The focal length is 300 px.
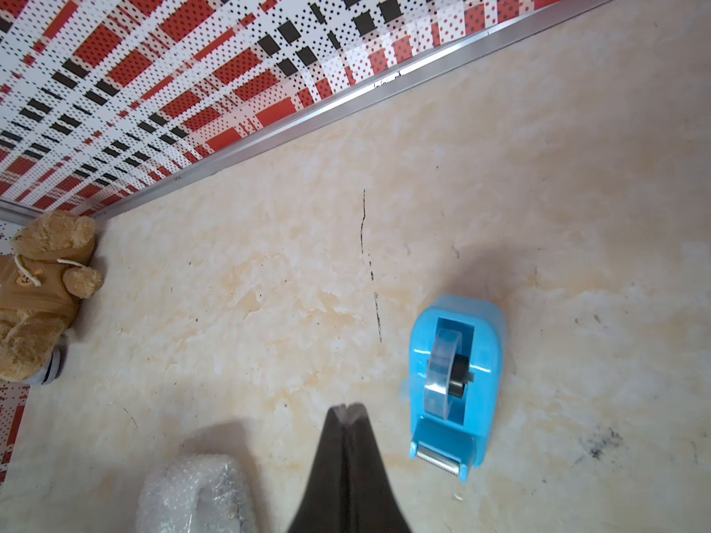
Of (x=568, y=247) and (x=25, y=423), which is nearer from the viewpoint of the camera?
(x=568, y=247)

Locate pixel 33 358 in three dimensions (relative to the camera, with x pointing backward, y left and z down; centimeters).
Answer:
(-43.1, 48.9, 13.1)

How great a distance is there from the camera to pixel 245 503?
26.9 cm

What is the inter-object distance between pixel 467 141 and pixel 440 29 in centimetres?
13.4

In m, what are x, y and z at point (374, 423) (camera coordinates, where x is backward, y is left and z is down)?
(-0.252, -0.016, 0.122)

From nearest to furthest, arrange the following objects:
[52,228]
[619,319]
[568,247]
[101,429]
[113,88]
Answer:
[619,319], [568,247], [113,88], [101,429], [52,228]

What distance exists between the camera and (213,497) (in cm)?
26.4

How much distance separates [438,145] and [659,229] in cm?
17.0

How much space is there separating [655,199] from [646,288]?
0.057 m

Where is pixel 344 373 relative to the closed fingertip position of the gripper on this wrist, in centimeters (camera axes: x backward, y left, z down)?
(-17.9, 0.6, 4.2)

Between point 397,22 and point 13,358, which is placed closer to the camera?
point 397,22

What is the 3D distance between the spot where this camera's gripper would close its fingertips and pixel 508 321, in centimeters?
17.6

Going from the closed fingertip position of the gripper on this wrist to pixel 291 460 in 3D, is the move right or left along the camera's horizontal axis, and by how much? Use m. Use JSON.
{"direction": "left", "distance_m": 0.056}

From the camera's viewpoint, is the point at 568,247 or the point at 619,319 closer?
the point at 619,319

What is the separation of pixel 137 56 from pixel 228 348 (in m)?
0.345

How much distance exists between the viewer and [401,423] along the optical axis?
24.3 centimetres

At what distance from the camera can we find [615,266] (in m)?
0.207

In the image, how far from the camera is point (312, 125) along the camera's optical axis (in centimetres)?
39.1

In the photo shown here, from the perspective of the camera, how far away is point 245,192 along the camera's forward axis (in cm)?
40.9

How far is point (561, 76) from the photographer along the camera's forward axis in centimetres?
25.6

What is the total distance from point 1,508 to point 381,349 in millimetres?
780

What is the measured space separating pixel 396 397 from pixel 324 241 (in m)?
0.161

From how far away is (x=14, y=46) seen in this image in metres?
0.320

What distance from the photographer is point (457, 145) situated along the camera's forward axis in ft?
0.924

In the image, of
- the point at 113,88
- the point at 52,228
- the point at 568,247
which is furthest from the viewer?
the point at 52,228

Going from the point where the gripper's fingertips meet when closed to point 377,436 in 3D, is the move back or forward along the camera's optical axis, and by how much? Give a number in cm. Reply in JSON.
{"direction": "forward", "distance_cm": 15.3}

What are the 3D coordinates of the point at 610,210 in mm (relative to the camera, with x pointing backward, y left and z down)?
(-216, -177, -36)
